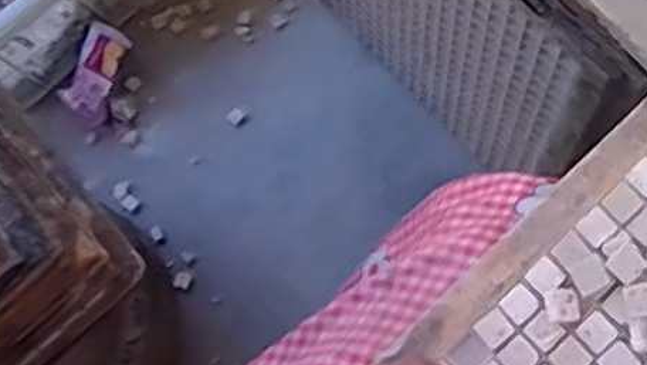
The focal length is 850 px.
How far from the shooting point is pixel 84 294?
22.32 inches

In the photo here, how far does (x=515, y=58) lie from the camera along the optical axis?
2.238 ft

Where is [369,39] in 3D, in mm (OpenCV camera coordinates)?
(54, -168, 990)

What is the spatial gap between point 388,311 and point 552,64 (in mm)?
278

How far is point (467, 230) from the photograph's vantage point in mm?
470

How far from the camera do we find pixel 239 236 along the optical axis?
99.5 cm

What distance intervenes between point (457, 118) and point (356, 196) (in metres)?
0.151

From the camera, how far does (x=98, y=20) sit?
105.4 centimetres

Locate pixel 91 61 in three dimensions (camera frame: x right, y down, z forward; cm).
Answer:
(-26.2, -14.1, 102.4)

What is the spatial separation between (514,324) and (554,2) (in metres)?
0.292

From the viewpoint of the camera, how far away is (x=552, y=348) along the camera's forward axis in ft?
1.318

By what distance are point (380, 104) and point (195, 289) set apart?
11.38 inches

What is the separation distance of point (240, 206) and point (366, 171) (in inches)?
5.87

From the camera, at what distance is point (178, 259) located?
0.981 m

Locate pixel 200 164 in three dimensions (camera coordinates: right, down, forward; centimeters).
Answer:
(-13.8, -2.3, 102.2)

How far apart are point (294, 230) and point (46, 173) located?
0.437m

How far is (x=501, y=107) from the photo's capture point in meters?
0.784

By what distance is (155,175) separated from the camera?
1029mm
